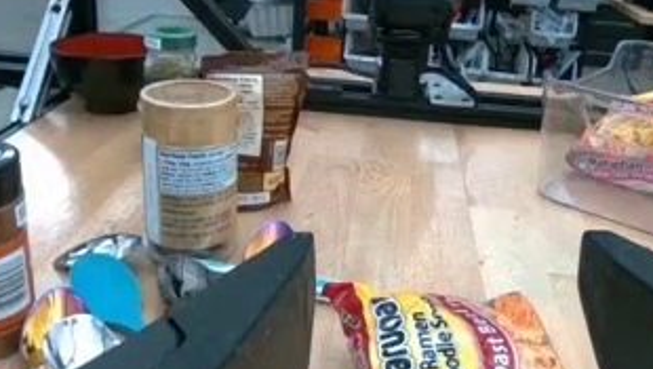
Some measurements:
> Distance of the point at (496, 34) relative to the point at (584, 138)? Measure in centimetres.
248.4
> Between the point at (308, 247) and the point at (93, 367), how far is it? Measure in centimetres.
4.0
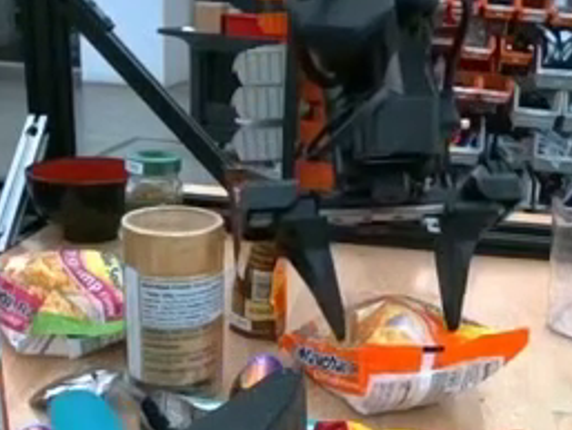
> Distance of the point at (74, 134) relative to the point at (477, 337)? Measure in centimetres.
53.4
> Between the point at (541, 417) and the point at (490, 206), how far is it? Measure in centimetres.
14.0
